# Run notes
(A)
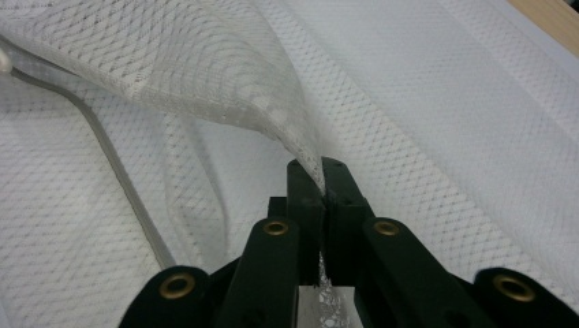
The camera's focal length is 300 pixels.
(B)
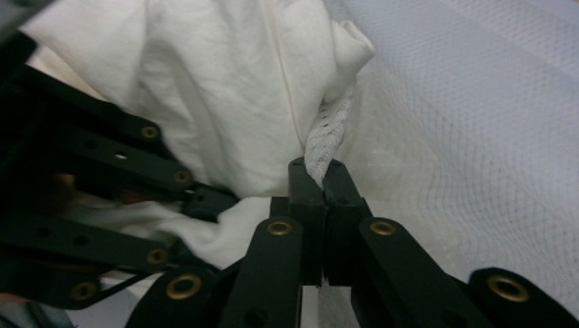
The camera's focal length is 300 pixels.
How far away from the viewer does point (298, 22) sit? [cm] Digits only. 12.5
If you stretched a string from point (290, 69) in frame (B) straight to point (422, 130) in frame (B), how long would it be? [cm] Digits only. 16.2
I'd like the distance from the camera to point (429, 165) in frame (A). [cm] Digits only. 21.8
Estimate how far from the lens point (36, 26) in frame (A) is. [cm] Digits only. 16.2
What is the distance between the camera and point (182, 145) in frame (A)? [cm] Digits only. 19.5
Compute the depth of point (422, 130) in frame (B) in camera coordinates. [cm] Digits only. 24.4
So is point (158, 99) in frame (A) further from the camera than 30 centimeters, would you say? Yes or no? no
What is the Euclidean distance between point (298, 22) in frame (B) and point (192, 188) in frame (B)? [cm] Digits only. 9.5
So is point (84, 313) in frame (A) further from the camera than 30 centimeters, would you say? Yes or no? no
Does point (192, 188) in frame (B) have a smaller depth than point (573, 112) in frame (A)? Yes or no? yes
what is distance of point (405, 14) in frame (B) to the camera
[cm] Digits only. 29.3
